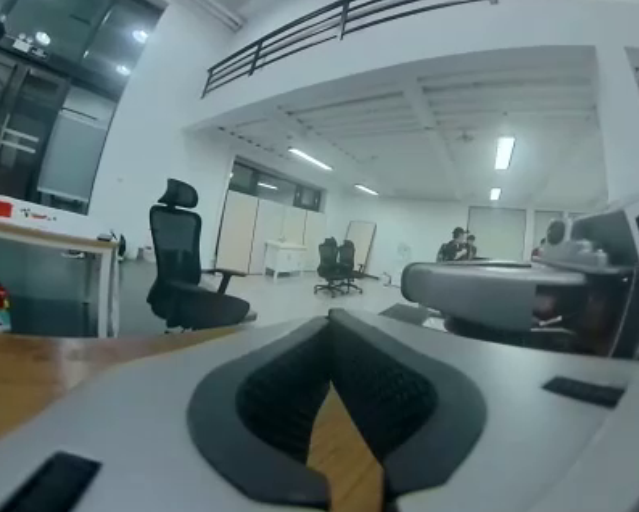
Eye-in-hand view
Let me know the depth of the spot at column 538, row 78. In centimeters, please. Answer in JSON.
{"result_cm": 115.3}
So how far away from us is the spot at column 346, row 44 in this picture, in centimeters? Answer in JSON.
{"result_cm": 161.3}
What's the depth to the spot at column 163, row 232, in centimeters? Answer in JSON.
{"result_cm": 131.2}
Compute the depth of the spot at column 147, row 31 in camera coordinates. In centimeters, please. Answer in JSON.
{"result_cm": 233.6}
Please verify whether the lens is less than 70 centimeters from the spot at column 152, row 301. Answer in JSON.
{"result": false}
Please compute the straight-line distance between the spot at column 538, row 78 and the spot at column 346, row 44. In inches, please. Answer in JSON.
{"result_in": 66.2}
